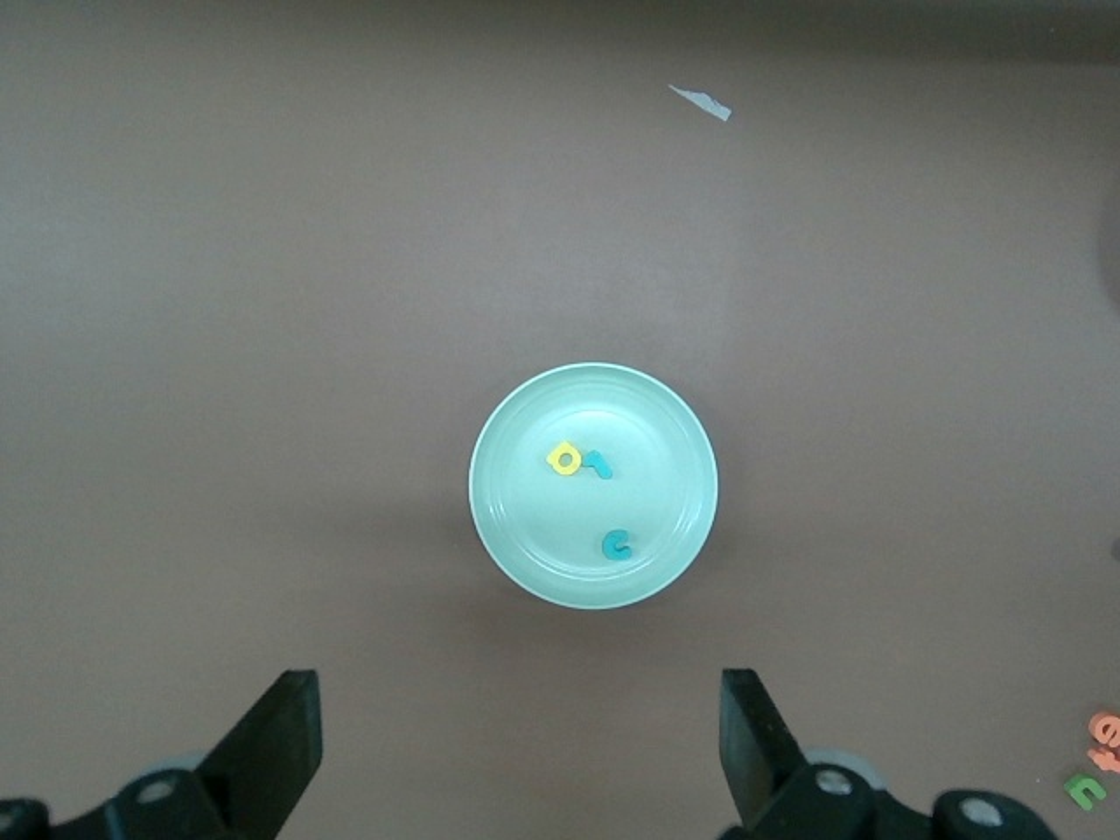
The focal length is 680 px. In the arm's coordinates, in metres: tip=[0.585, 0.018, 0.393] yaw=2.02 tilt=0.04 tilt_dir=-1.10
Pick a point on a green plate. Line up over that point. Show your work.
Green plate: pixel (592, 464)
Spot straight below the gripper: (571, 461)
Error right in the image ≈ 0.017 m
Error up in the image ≈ -0.004 m
Image right, in the arm's axes = (cos(yaw), sin(yaw)) = (cos(2.02), sin(2.02)) = (-0.434, 0.901)
Image up, in the arm's axes = (-sin(yaw), cos(yaw)) = (-0.901, -0.434)
Move = error right × image right + error up × image up = 0.017 × (-0.434, 0.901) + (-0.004) × (-0.901, -0.434) = (-0.004, 0.017) m
Target = tip + move = (0.585, 0.018) + (-0.004, 0.017) = (0.581, 0.035) m
Length of the move = √((-0.004)² + 0.017²) = 0.017 m
Lined up before moving (within 0.02 m)? 0.017 < 0.02, so yes
